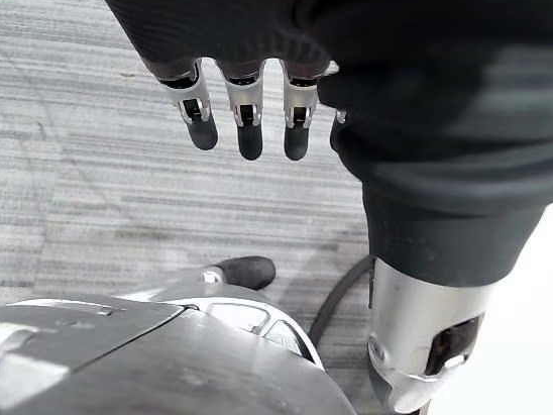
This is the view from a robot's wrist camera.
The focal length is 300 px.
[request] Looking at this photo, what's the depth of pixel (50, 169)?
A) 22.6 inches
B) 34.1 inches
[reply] A
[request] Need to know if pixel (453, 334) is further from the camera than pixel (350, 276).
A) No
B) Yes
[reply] A
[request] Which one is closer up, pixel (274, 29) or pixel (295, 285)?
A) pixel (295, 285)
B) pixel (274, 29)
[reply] B
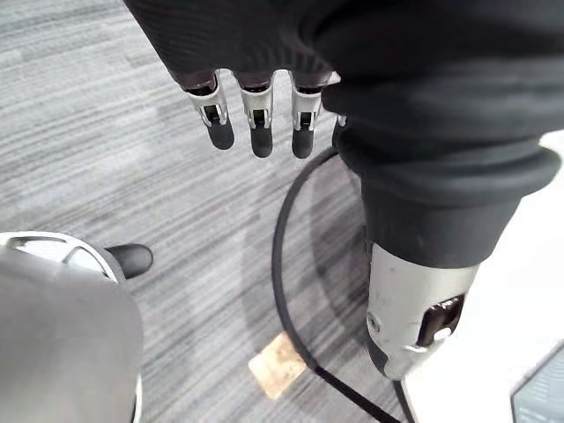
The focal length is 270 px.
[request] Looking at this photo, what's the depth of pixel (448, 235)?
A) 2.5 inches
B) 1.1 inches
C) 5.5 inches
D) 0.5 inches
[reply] A
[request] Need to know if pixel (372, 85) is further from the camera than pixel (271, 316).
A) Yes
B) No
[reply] B
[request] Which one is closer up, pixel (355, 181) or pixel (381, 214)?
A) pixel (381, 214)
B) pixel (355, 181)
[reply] A
